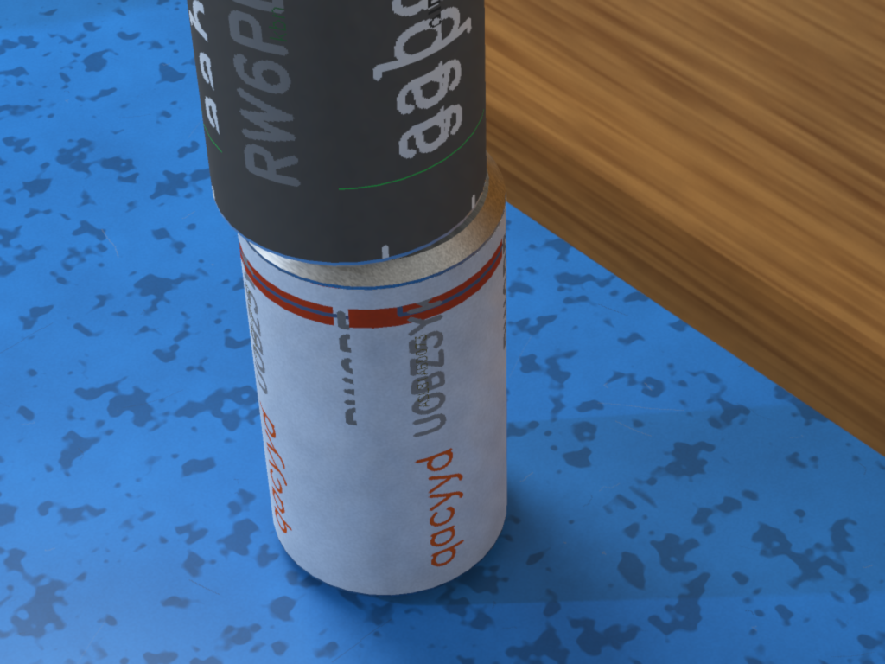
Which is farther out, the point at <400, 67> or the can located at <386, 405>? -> can located at <386, 405>
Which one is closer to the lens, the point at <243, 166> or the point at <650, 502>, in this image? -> point at <243, 166>
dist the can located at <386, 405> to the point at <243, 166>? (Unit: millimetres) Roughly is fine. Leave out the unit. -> 77
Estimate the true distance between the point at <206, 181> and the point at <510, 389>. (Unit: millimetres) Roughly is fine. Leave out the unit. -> 142
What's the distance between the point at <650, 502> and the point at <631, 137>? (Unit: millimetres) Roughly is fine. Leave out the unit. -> 169
